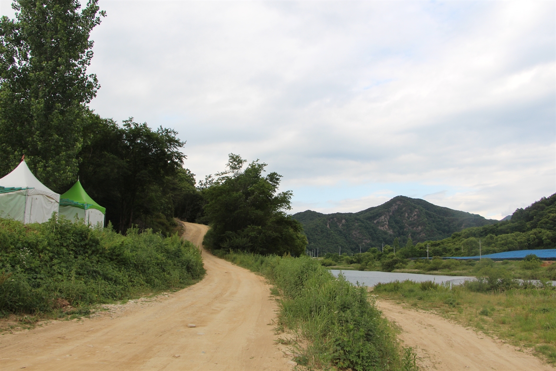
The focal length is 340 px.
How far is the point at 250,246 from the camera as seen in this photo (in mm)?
39031

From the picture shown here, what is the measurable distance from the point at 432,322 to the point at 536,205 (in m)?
53.7

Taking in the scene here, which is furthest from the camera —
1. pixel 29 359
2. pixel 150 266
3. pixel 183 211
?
pixel 183 211

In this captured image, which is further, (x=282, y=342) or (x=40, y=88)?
(x=40, y=88)

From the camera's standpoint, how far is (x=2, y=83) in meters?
18.0

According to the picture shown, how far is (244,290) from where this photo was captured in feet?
48.2

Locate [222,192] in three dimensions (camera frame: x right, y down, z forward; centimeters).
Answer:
(-682, 90, 4147)

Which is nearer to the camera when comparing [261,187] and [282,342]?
[282,342]

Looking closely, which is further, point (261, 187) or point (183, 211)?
point (183, 211)

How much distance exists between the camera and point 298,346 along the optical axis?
648cm

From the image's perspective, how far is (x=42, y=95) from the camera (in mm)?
18188

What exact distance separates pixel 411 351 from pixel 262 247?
32805 millimetres

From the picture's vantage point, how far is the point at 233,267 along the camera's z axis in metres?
27.3

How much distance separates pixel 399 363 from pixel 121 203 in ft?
100

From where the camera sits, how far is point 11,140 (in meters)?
18.2

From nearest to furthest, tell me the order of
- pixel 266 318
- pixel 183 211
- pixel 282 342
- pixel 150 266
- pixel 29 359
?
pixel 29 359, pixel 282 342, pixel 266 318, pixel 150 266, pixel 183 211

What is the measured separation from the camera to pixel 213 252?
4012 cm

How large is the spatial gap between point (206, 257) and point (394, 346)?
2920 cm

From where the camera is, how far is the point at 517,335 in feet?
37.0

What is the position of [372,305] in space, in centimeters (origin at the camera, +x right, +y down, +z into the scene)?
(223, 282, 801)

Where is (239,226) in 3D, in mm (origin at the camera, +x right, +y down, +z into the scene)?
(-4760, 5110, 42000)

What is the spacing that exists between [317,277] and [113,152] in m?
25.6

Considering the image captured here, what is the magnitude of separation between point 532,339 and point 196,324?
34.7 ft
